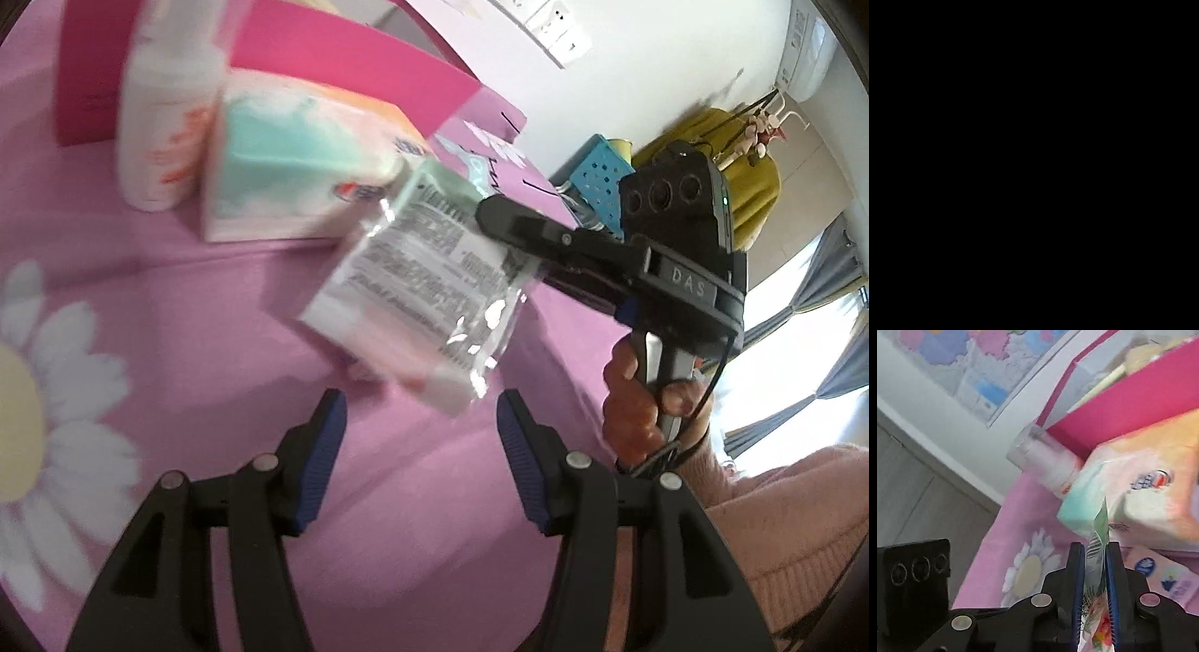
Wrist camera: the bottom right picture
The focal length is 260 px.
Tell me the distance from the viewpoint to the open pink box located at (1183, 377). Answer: 134mm
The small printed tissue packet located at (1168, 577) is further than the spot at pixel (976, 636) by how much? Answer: 53mm
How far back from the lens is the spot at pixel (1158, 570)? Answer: 133mm
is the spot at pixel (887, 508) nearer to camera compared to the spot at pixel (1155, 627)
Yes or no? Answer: no
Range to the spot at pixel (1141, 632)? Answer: 66mm
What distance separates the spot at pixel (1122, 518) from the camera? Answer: 151mm
